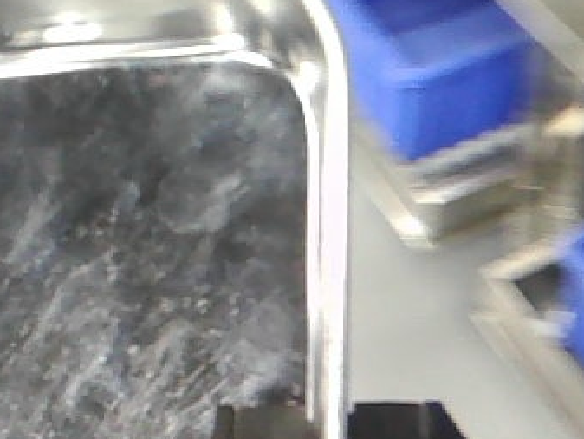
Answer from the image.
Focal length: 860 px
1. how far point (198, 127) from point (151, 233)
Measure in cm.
2.4
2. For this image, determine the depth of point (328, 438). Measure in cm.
10.9
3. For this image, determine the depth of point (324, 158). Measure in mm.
179
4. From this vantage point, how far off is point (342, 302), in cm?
14.4
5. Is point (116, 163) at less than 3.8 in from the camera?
no
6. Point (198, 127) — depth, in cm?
17.9
